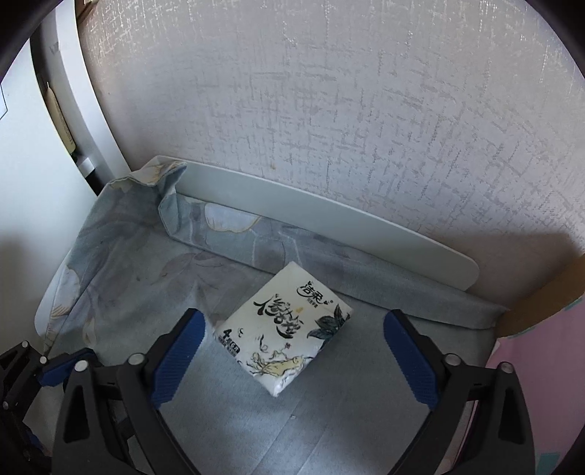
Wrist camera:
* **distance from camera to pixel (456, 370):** 5.3 cm
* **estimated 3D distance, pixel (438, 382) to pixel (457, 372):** 0.9 cm
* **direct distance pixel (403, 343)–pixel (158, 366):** 9.6 cm
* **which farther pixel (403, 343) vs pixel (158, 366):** pixel (403, 343)
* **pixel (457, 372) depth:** 5.2 cm
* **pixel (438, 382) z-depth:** 5.2 cm
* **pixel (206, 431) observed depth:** 9.5 cm
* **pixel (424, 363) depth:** 6.3 cm
